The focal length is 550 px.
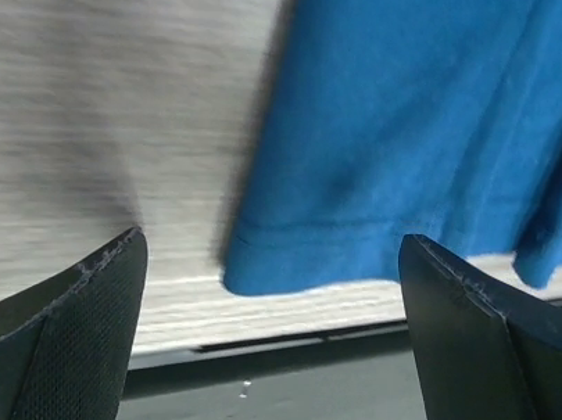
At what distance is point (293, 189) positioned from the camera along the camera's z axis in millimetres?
155

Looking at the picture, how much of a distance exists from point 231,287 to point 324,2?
0.283ft

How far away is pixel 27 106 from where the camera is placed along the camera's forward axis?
121 mm

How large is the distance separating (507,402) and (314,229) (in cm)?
8.9

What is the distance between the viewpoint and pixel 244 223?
157 mm

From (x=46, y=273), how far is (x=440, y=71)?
124 millimetres

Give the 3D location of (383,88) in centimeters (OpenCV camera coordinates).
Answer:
(2.9, -3.4, 15.1)

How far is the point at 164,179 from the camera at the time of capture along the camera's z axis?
14.5 centimetres

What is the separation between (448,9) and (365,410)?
0.176 metres

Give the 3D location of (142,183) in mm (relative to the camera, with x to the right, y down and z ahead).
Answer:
(-36, -7, 143)

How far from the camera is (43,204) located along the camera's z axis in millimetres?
136

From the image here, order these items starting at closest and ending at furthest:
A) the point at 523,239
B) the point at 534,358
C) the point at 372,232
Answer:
the point at 534,358 → the point at 372,232 → the point at 523,239

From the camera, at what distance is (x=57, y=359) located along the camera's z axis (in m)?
0.090

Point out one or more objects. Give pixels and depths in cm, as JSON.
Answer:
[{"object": "shirt", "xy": [496, 49], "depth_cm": 15.9}]

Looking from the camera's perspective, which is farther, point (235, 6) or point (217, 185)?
point (217, 185)

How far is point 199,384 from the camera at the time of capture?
0.641 feet

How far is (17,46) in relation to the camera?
4.46 inches

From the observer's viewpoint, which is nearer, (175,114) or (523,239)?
(175,114)
